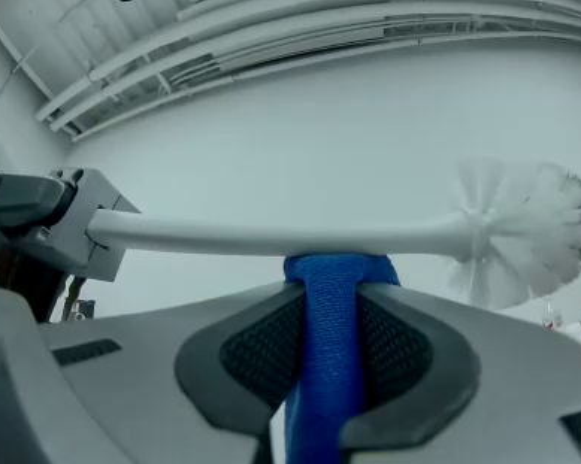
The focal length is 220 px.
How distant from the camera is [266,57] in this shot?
4.311 feet

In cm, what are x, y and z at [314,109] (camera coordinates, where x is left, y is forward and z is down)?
(-12.2, 117.7, -70.8)

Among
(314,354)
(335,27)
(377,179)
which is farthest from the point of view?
(335,27)

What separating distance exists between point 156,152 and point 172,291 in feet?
3.163

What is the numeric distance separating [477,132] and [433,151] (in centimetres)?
31.1

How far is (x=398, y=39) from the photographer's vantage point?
3.624ft

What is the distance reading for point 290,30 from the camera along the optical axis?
1.110 m

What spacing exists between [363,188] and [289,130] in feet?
1.825

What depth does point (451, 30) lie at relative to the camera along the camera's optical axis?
0.985 meters

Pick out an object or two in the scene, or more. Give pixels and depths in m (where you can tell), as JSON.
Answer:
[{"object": "cloth", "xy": [327, 363], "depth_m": 0.097}, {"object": "handle", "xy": [263, 233]}]

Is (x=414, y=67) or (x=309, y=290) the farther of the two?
(x=414, y=67)

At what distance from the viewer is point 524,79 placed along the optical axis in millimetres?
803

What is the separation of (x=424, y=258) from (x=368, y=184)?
402 millimetres

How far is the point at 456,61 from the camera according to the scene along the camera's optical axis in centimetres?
100.9

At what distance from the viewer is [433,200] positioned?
2.739ft

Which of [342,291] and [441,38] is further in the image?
[441,38]

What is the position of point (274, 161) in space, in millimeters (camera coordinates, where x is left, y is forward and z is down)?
(92, 1126, -354)

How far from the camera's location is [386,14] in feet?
2.901
